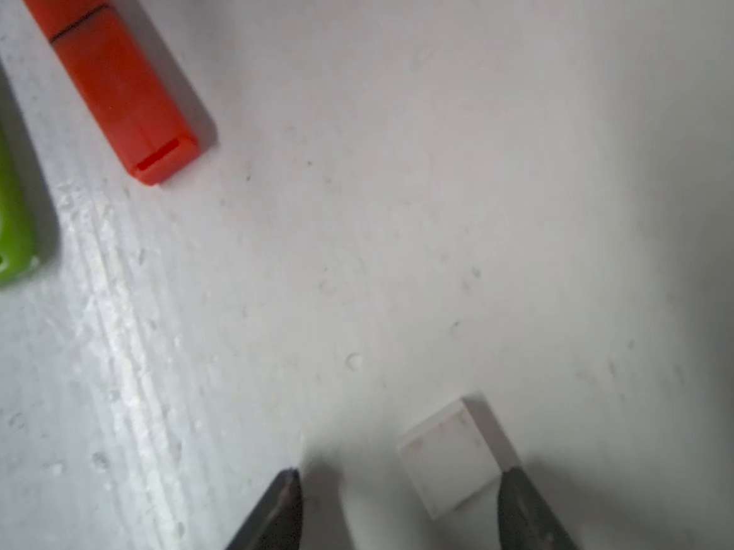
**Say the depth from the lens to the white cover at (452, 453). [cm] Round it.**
10 cm

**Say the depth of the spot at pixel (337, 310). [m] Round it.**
0.10 m

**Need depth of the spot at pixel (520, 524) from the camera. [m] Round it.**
0.08 m

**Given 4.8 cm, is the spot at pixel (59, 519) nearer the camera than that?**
no

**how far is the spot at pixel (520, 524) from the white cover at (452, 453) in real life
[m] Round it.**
0.02 m

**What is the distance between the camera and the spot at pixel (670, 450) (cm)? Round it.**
9 cm

